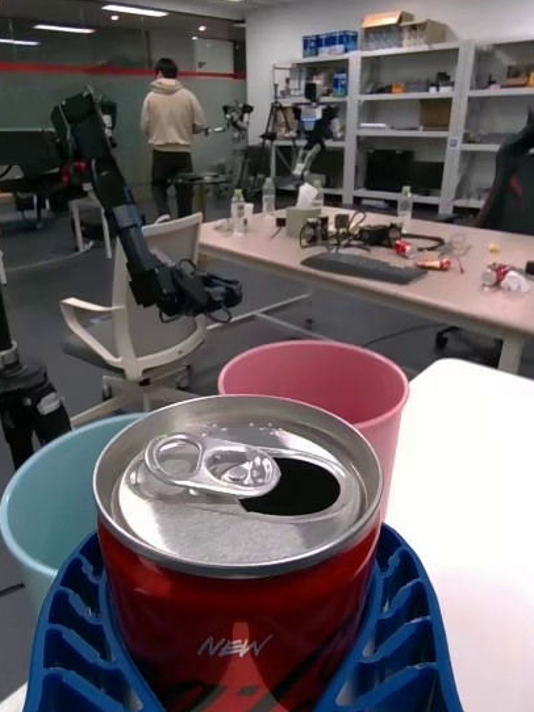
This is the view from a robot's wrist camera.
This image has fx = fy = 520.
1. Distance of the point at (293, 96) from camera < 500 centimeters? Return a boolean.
false
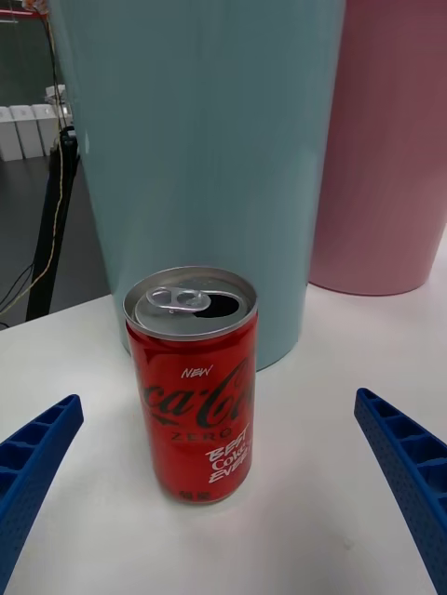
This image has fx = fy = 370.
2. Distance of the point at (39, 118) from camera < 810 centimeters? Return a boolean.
true
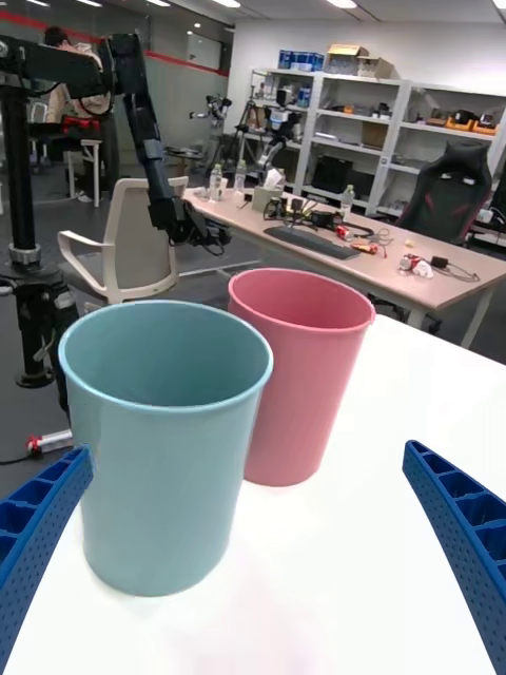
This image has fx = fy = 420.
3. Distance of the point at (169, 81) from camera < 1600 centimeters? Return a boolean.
true
